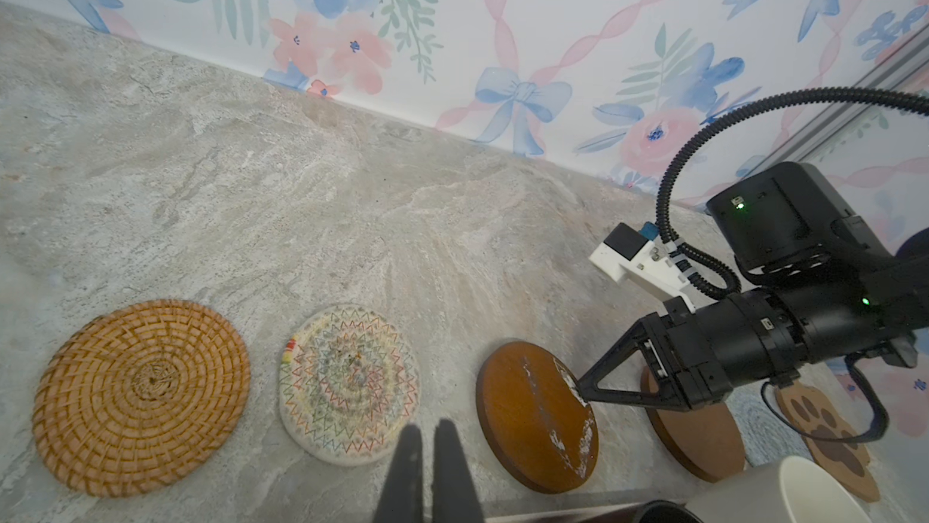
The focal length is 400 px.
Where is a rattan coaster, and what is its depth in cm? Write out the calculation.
Location: (141, 396)
Edges: (111, 313), (171, 483)
Apparent size = √((171 − 111)² + (483 − 313)²) = 180 px
True size ≈ 10.5 cm
Depth = focal length × true size ÷ apparent size = 400 × 10.5 ÷ 180 = 23.3 cm
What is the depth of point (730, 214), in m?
0.31
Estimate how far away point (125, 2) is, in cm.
42.6
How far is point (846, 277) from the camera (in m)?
0.27
